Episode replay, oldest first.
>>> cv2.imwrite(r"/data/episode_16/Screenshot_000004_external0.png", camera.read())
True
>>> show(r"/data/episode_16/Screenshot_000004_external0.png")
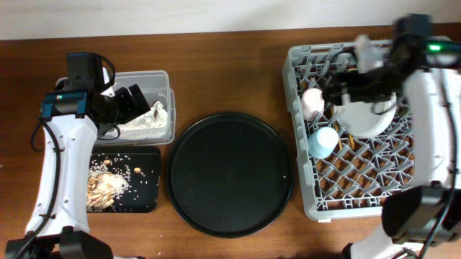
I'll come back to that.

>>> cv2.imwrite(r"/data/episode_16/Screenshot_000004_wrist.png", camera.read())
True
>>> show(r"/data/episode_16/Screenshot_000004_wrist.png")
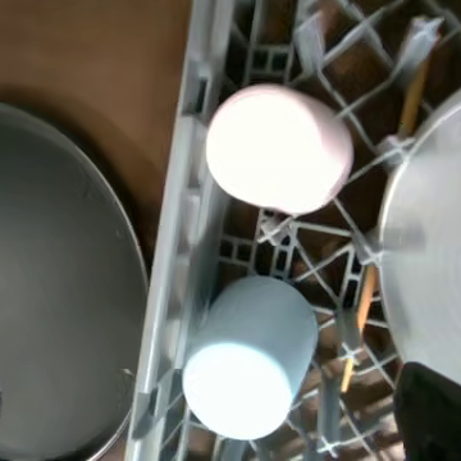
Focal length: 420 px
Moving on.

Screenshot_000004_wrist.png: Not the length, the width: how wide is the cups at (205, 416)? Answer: 59mm
